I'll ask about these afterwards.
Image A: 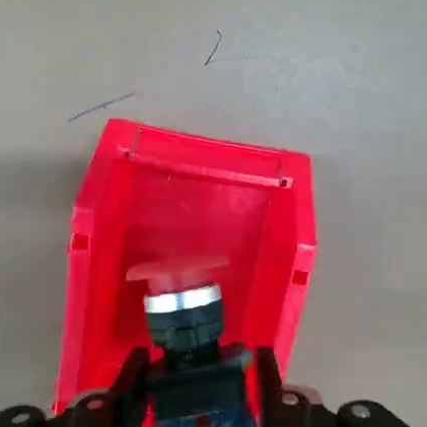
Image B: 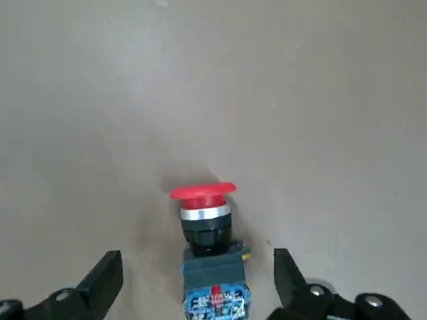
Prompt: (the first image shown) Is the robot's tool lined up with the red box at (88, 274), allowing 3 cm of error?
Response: No.

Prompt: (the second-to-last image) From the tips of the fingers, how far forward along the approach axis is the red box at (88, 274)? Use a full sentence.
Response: The gripper's remaining advance to be level with the red box at (88, 274) is 3.4 cm.

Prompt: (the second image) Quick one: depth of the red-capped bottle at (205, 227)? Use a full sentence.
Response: The distance between the lens and the red-capped bottle at (205, 227) is 13.8 cm.

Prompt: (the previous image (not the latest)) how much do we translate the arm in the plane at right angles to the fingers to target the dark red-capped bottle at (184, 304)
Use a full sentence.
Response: Aiming the tool tip at the dark red-capped bottle at (184, 304) without moving forward requires 0.6 cm left and 2.9 cm up.

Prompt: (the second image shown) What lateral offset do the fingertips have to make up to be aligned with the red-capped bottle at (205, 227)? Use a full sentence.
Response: The horizontal offset in the image from the tool tip to the red-capped bottle at (205, 227) is 0.4 cm right.

